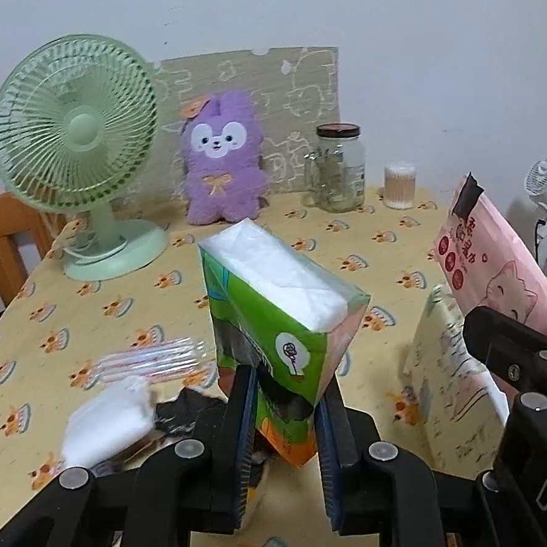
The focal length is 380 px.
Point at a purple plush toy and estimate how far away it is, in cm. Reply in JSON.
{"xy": [220, 142], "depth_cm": 57.1}
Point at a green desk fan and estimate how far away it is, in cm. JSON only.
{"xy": [73, 120], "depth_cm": 34.0}
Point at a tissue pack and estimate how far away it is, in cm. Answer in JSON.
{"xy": [284, 316], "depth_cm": 9.1}
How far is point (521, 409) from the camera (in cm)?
6.3
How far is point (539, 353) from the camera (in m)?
0.085
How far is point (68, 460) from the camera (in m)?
0.196
